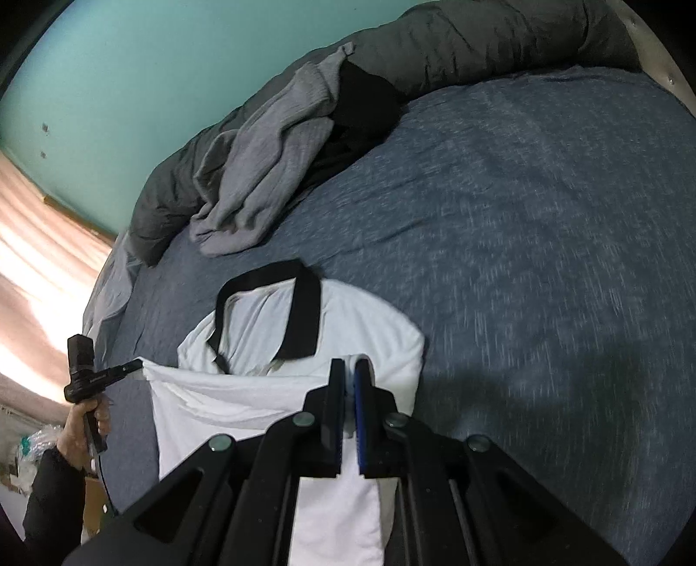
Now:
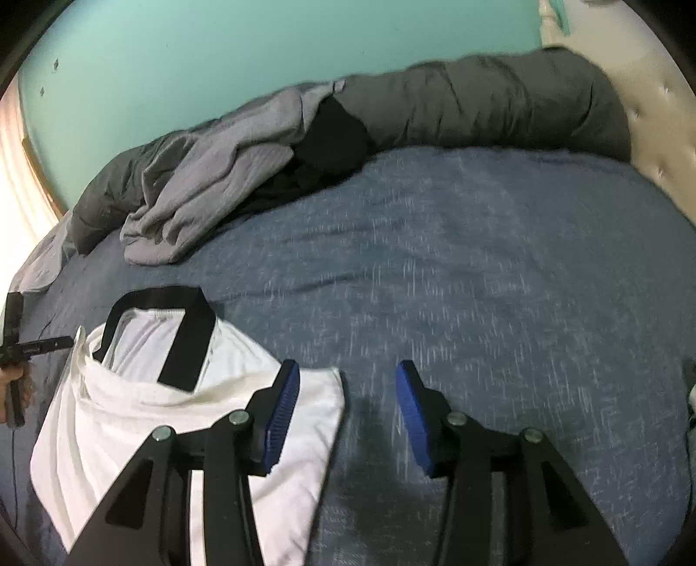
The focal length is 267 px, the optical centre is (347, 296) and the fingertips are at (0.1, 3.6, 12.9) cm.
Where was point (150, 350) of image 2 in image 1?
[267, 320]
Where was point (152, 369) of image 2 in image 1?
[274, 335]
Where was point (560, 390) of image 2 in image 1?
[595, 292]
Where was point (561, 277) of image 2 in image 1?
[588, 195]
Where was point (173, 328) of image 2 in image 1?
[283, 296]
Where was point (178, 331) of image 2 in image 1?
[293, 295]
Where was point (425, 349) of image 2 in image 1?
[489, 268]
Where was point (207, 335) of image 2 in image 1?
[317, 294]
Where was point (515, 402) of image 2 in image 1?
[560, 303]
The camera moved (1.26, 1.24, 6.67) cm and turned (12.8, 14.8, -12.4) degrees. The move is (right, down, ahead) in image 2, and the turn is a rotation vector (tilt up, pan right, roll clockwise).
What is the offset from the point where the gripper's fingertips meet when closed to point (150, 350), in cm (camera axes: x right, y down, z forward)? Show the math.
Match in image 1: (267, 320)
Lens distortion: too large to triangulate
Depth ≈ 23.1 cm
Right of the camera ≈ -21.7 cm
Down from the camera ≈ 5.9 cm
From the fingertips = (right, down, depth) - fingertips = (-21.7, 5.9, 23.1) - (0.1, 3.6, 12.9) = (-21.8, 2.3, 10.2) cm
Is that point where the fingertips would close? no
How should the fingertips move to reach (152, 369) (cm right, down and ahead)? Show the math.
Match in image 1: (274, 335)
Lens distortion: too large to triangulate
Depth ≈ 21.6 cm
Right of the camera ≈ -20.4 cm
Down from the camera ≈ 7.6 cm
From the fingertips = (right, down, depth) - fingertips = (-20.4, 7.6, 21.6) - (0.1, 3.6, 12.9) = (-20.5, 4.0, 8.7) cm
Is that point where the fingertips would close? no
